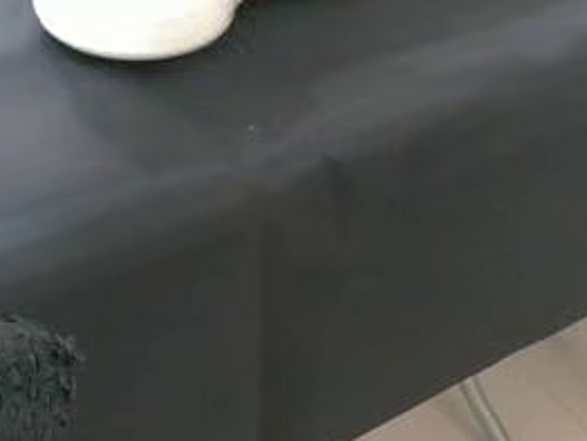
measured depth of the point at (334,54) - 249 mm
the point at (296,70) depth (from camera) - 242 mm
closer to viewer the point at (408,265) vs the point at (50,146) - the point at (50,146)
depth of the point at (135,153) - 210 mm
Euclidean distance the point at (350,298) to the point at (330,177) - 42 mm
